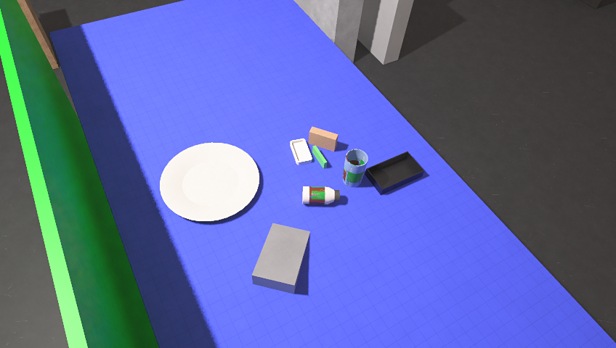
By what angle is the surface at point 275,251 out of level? 16 degrees
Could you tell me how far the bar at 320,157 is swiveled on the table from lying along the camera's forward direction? 32 degrees
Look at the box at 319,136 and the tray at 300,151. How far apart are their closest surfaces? 0.8 cm
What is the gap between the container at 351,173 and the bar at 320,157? 5.1 cm
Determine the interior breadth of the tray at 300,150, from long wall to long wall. 3.6 cm
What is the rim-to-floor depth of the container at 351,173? 8.7 cm
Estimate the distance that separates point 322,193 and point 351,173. 9.2 cm
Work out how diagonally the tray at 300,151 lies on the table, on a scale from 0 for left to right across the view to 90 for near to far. 74 degrees
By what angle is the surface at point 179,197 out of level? 17 degrees
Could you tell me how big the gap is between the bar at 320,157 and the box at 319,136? 1.8 cm
